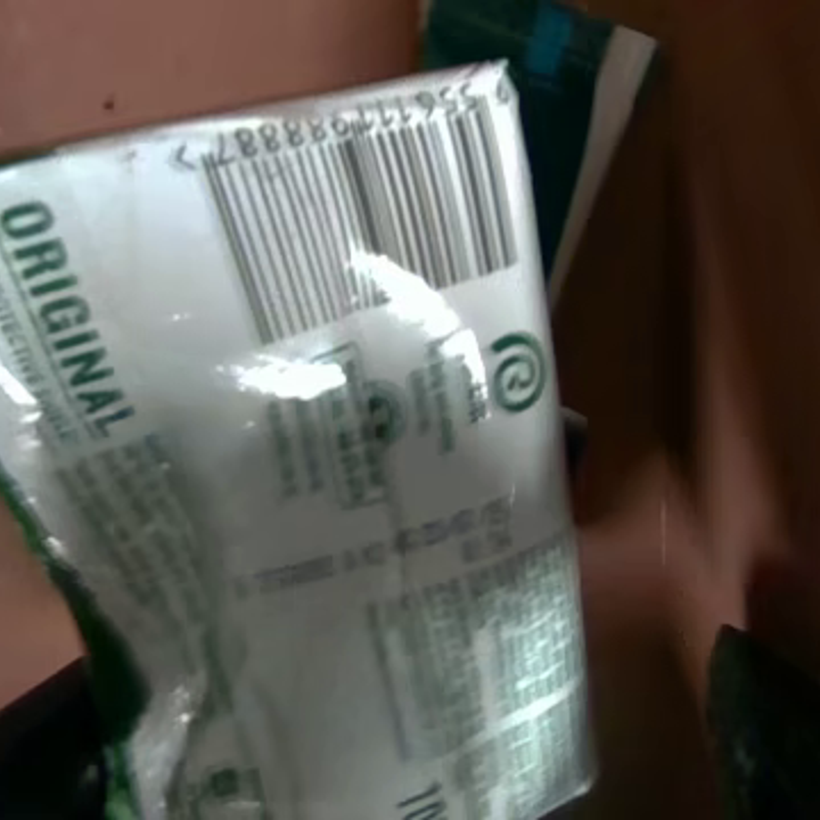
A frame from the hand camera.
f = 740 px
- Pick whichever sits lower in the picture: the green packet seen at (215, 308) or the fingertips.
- the fingertips
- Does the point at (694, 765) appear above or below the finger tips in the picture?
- below
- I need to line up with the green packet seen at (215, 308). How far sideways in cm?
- left: 1.5 cm
